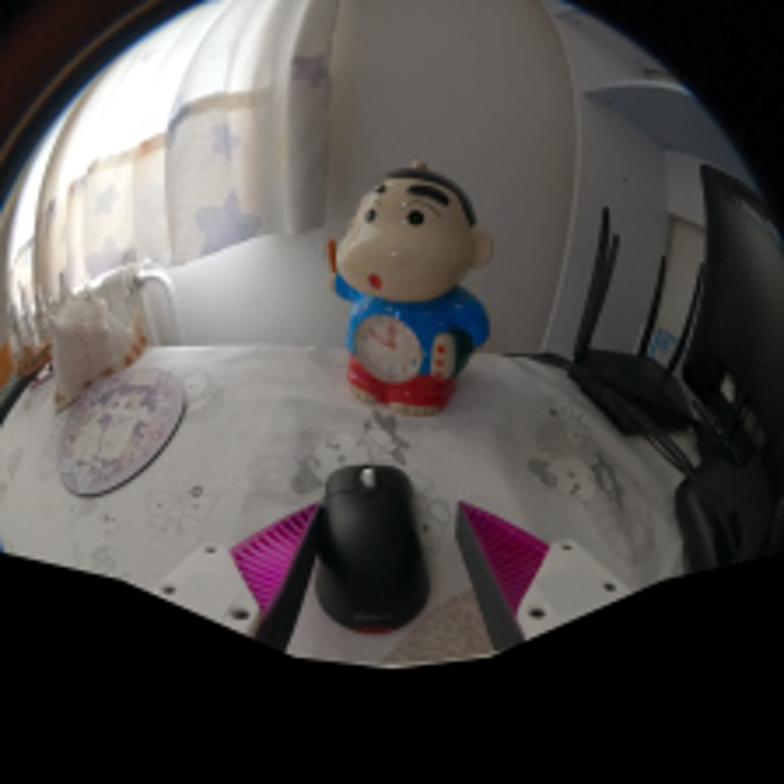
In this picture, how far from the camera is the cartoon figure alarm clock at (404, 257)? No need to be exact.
Depth: 20 cm.
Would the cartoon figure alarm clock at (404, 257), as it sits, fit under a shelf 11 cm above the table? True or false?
False
